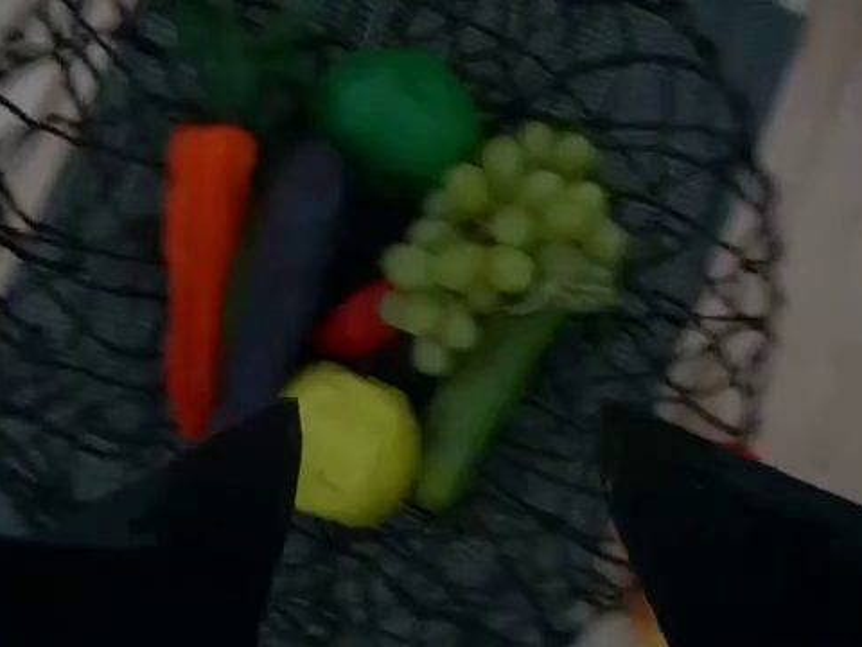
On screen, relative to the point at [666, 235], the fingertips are lower.
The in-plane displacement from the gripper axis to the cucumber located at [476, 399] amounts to 0.024 m right and 0.070 m down.
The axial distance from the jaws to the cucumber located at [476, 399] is 0.151 m.
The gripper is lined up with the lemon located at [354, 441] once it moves 0.030 m left and 0.069 m down.
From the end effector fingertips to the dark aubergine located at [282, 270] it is 0.155 m.
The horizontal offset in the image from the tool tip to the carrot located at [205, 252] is 0.096 m left.
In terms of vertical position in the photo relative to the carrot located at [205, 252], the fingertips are further down.
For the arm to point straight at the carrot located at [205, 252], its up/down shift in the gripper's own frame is 0.001 m up.
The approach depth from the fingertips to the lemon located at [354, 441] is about 0.113 m.
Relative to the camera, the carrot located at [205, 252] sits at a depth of 0.251 m.
